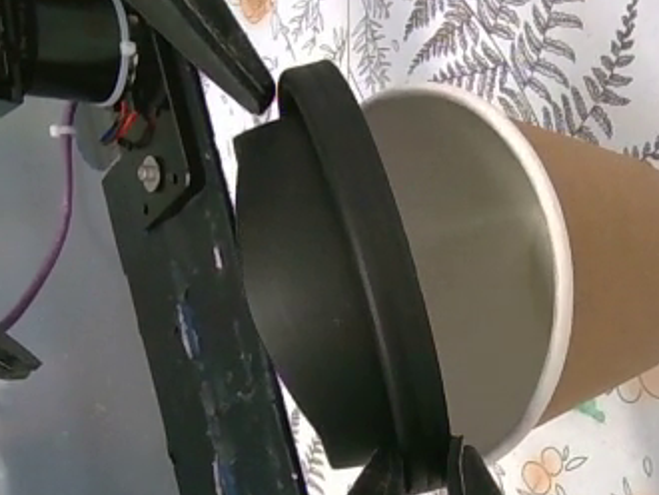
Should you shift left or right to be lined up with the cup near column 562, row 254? For the cup near column 562, row 254, it's right.
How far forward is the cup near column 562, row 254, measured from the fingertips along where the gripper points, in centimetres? I'd say 2.9 centimetres.
